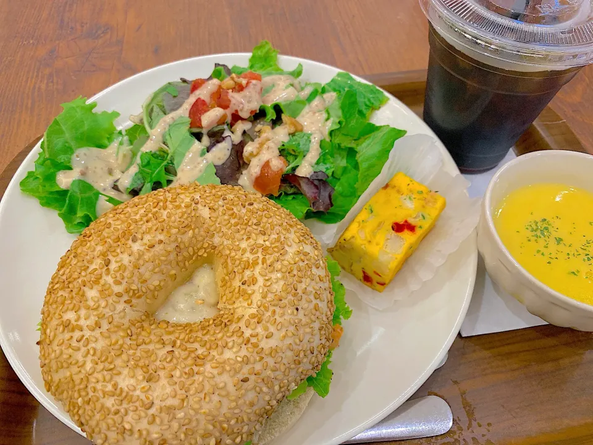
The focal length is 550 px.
In the real world, the longest dimension of the yellow omelet piece is about 1.9 inches.
A grasp on the yellow omelet piece requires a jaw opening of about 1.1 inches.
Judging from the image, the mixed green salad is about 6.9 inches long.
